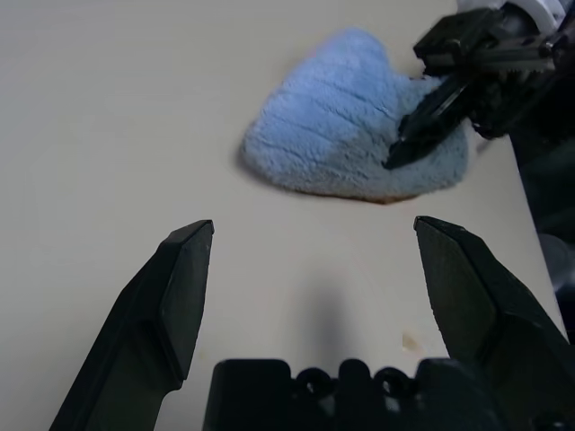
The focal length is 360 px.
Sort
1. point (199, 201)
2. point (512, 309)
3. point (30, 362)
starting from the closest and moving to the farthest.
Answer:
point (512, 309)
point (30, 362)
point (199, 201)

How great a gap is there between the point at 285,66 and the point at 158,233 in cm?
20.0

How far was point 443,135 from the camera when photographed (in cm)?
22.5

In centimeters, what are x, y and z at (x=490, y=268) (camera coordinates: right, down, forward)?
(4.9, 1.3, 8.6)

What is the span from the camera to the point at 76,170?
18.5 centimetres

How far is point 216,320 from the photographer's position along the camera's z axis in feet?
0.51

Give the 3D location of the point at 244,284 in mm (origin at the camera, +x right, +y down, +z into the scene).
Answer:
(-21, 32, 169)

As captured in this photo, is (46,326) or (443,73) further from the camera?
(443,73)

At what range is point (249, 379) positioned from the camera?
0.198 ft

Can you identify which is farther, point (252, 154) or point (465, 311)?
point (252, 154)

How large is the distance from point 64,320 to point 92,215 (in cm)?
5.3

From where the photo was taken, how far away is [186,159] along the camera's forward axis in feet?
0.69

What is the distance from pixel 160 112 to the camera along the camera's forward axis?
8.99 inches

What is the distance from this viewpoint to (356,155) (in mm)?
212

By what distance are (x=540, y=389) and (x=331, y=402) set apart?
0.142ft

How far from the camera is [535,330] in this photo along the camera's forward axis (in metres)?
0.07

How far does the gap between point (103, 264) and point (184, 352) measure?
0.09 meters

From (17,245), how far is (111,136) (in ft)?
0.26

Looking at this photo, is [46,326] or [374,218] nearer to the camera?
[46,326]

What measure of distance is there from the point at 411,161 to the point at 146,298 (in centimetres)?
19.0

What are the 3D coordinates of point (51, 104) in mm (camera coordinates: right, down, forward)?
(-141, -67, 208)

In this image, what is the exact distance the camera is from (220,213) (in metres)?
0.19

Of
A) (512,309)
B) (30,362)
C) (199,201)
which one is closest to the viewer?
(512,309)
